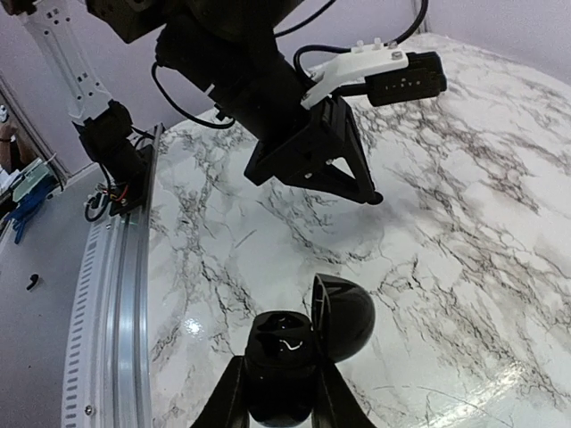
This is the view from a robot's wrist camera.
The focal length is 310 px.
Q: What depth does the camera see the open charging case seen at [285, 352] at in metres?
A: 0.082 m
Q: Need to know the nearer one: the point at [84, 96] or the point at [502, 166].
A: The point at [502, 166]
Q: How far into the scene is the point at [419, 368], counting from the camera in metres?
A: 0.173 m
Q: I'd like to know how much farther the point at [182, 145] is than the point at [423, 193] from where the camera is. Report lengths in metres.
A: 0.257 m
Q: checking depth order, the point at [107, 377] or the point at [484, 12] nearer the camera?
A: The point at [107, 377]
